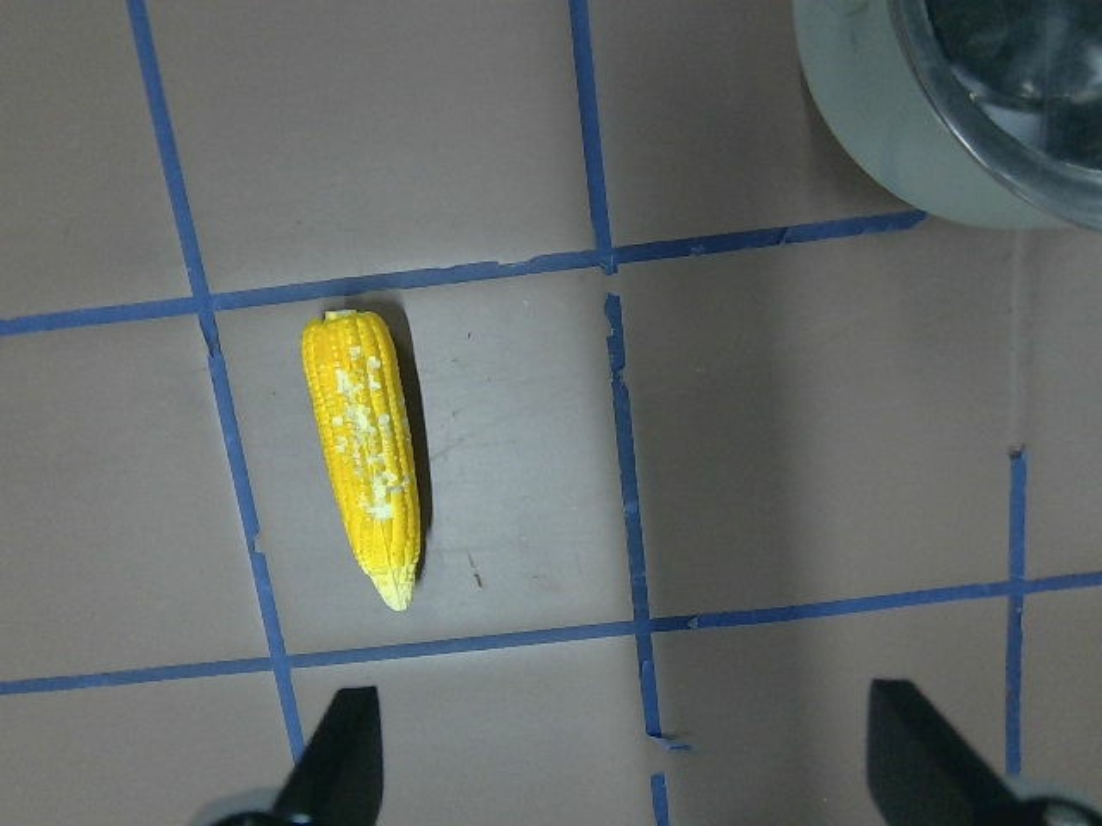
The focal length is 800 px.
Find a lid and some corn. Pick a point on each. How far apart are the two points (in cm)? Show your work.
Lid: at (1023, 61), depth ≈ 39.1 cm
Corn: at (350, 365), depth ≈ 42.9 cm
Gap across the image ≈ 37.1 cm
Depth gap = 42.9 − 39.1 = 3.8 cm
Distance = √(gap across the image² + depth gap²) = √(37.1² + 3.8²) = 37.3 cm
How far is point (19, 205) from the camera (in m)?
0.46
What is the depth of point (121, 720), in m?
0.54
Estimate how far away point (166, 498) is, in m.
0.50
